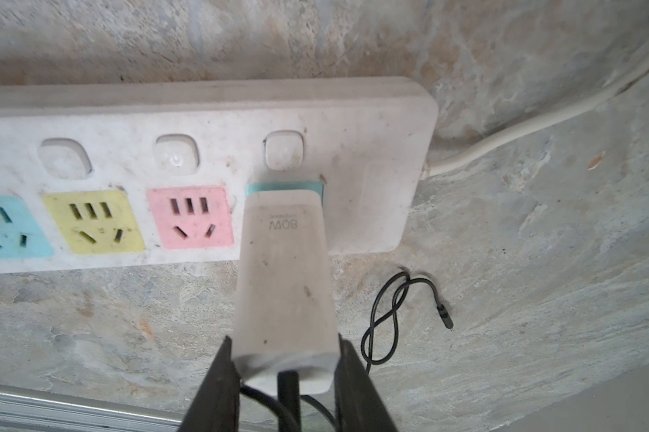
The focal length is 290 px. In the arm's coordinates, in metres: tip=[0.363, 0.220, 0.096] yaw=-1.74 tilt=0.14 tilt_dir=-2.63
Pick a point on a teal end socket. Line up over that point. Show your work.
Teal end socket: pixel (287, 186)
Going straight down, the gripper lands at: (291, 354)
Offset right in the image ≈ 0.003 m
Offset up in the image ≈ 0.027 m
Image right, in the arm's axes = (cos(yaw), sin(yaw)) = (cos(-1.74), sin(-1.74)) = (-0.168, -0.986)
Image up, in the arm's axes = (-sin(yaw), cos(yaw)) = (0.986, -0.168)
Move = offset right * image right + offset up * image up = 0.003 * (-0.168, -0.986) + 0.027 * (0.986, -0.168) = (0.026, -0.007) m
Goal = tip + move = (0.363, 0.220) + (0.026, -0.007) = (0.389, 0.213) m
Distance to move = sqrt(0.026^2 + (-0.007)^2) = 0.027 m
Lined up already (within 0.02 m)? 0.027 >= 0.02, so no
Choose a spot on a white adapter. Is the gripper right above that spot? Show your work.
White adapter: pixel (284, 317)
Going straight down, the gripper lands at: (291, 354)
Offset right in the image ≈ -0.002 m
Offset up in the image ≈ 0.018 m
Image right, in the arm's axes = (cos(yaw), sin(yaw)) = (cos(-1.74), sin(-1.74)) = (-0.168, -0.986)
Image up, in the arm's axes = (-sin(yaw), cos(yaw)) = (0.986, -0.168)
Move = offset right * image right + offset up * image up = -0.002 * (-0.168, -0.986) + 0.018 * (0.986, -0.168) = (0.018, -0.001) m
Goal = tip + move = (0.363, 0.220) + (0.018, -0.001) = (0.381, 0.219) m
Distance to move = sqrt(0.018^2 + (-0.001)^2) = 0.018 m
Lined up (within 0.02 m)? 0.018 < 0.02, so yes
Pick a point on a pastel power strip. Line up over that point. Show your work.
Pastel power strip: pixel (51, 176)
Going straight down, the gripper lands at: (291, 354)
Offset right in the image ≈ -0.090 m
Offset up in the image ≈ 0.034 m
Image right, in the arm's axes = (cos(yaw), sin(yaw)) = (cos(-1.74), sin(-1.74)) = (-0.168, -0.986)
Image up, in the arm's axes = (-sin(yaw), cos(yaw)) = (0.986, -0.168)
Move = offset right * image right + offset up * image up = -0.090 * (-0.168, -0.986) + 0.034 * (0.986, -0.168) = (0.049, 0.083) m
Goal = tip + move = (0.363, 0.220) + (0.049, 0.083) = (0.412, 0.303) m
Distance to move = sqrt(0.049^2 + 0.083^2) = 0.096 m
Lined up already (within 0.02 m)? 0.096 >= 0.02, so no
